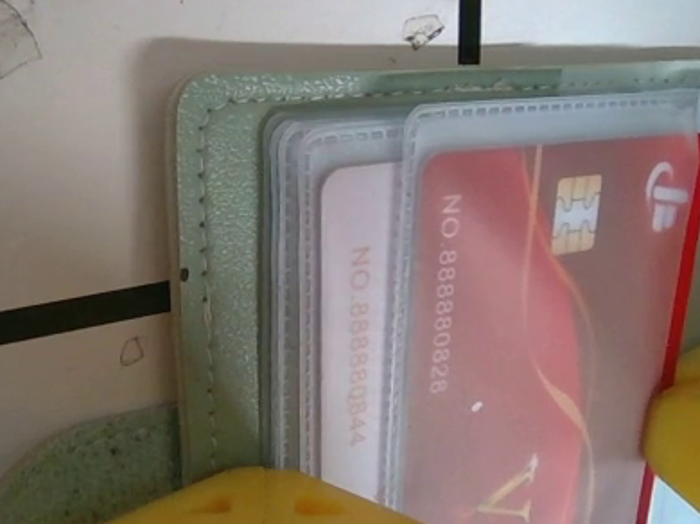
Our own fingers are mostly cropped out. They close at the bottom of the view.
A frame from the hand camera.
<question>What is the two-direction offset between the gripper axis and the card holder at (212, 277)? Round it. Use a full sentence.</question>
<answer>In the gripper frame, pointing the fingers straight at the card holder at (212, 277) calls for a shift of 1 centimetre to the left and 3 centimetres up.</answer>
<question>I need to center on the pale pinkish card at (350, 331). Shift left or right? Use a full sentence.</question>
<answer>Measured against the claw, the pale pinkish card at (350, 331) lies right.</answer>
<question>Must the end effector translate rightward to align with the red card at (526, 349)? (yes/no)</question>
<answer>Yes</answer>
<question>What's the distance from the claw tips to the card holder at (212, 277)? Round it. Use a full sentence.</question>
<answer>The straight-line distance between the gripper tips and the card holder at (212, 277) is 3 centimetres.</answer>
